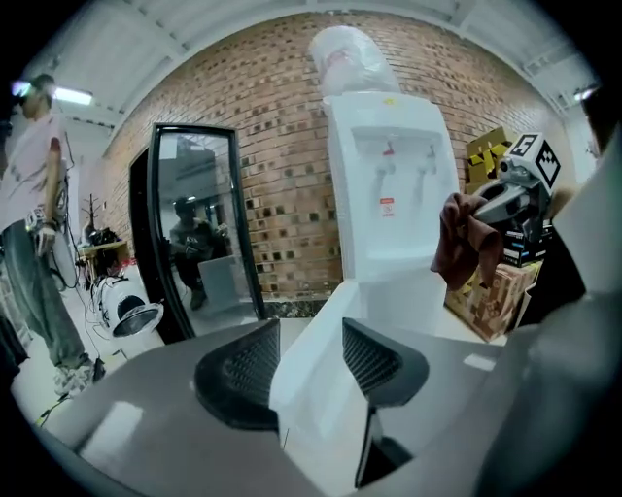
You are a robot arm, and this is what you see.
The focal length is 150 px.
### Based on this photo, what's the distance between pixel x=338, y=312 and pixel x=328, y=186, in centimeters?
around 60 centimeters

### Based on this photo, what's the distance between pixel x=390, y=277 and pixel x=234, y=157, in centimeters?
around 73 centimeters

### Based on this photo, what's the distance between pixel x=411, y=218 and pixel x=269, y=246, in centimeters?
around 66 centimeters

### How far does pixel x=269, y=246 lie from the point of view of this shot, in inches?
around 30 inches

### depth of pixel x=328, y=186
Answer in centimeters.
around 68 centimeters

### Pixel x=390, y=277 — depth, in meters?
around 0.31 meters

